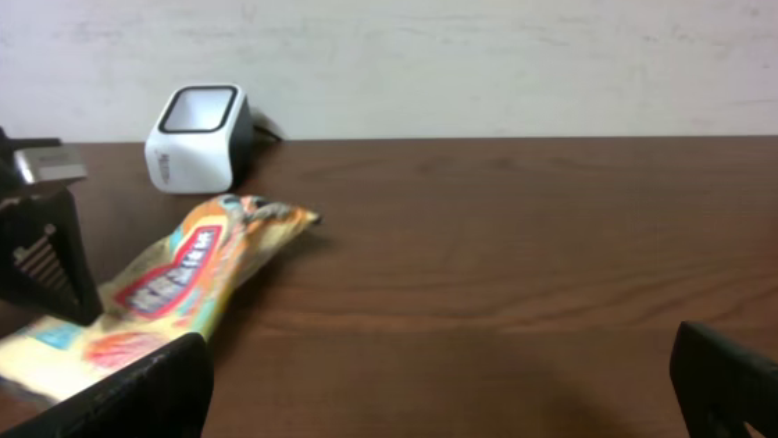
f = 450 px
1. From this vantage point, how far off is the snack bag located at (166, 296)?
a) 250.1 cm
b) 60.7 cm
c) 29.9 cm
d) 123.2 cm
c
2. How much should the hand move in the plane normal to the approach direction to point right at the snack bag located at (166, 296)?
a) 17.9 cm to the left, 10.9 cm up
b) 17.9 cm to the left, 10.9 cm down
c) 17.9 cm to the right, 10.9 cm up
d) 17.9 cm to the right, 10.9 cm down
b
